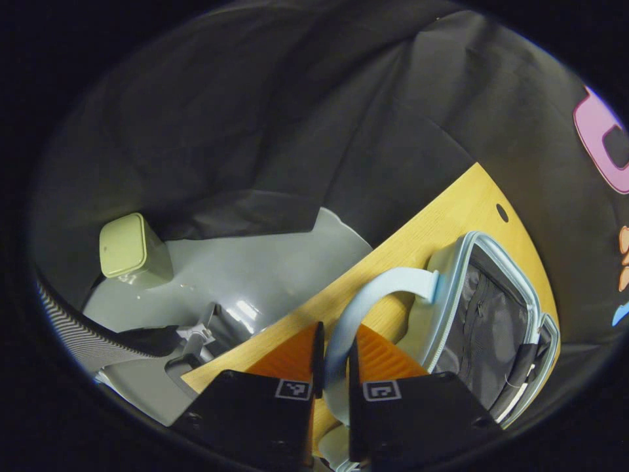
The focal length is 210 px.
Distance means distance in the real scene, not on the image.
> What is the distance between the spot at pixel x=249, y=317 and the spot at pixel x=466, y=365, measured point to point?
around 0.712 m
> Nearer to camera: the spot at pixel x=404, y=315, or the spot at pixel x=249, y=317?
the spot at pixel x=404, y=315
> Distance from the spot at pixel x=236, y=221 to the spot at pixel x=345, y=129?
around 0.527 m
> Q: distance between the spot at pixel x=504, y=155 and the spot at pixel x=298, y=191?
around 0.692 m
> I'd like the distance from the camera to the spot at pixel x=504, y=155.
around 0.346 m
